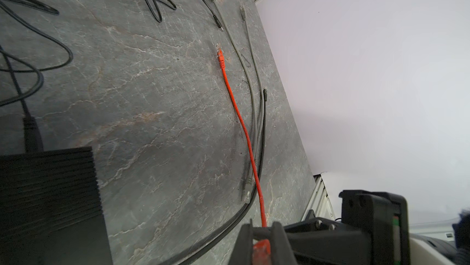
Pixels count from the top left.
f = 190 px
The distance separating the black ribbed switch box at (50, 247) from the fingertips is 13 centimeters.
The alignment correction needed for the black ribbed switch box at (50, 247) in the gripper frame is 13 centimeters to the left and 3 centimeters down.
